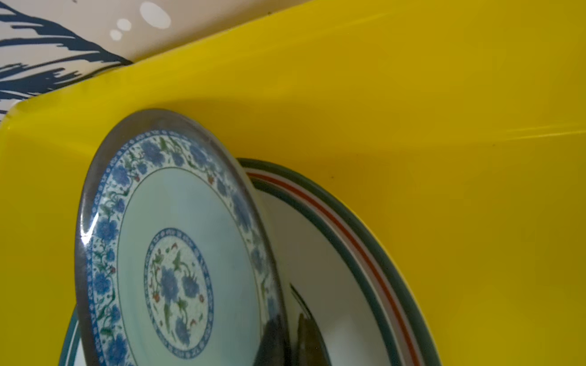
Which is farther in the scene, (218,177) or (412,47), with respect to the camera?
(218,177)

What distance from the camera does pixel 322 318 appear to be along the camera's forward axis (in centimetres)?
10.8

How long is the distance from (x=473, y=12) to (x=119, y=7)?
0.149 m

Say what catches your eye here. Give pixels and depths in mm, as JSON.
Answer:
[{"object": "teal-patterned plate", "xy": [169, 270], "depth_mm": 144}]

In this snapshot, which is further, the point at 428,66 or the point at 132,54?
the point at 132,54

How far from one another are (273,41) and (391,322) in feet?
0.305

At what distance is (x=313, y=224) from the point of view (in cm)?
11.4

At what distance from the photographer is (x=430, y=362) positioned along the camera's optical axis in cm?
9.6

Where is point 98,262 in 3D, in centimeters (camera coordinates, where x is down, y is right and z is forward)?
(3.8, -10.1, 16.0)

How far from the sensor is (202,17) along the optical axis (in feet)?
0.506

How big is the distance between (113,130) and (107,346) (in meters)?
0.099

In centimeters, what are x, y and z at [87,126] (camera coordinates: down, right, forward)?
(-2.8, -10.9, 15.7)

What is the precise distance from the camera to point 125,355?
15.1cm

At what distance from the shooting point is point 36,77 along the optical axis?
0.155m

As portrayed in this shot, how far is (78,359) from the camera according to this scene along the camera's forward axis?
16.2cm

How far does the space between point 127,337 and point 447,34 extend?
0.597 feet

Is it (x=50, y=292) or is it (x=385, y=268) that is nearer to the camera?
(x=385, y=268)

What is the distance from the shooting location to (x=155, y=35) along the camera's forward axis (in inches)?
6.11
